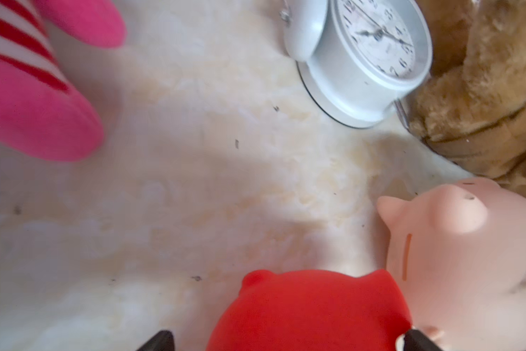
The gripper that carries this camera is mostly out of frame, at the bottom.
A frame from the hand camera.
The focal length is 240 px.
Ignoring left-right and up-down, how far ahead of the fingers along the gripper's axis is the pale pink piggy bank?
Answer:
56 mm ahead.
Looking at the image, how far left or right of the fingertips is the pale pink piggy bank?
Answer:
Should be 117 mm right.
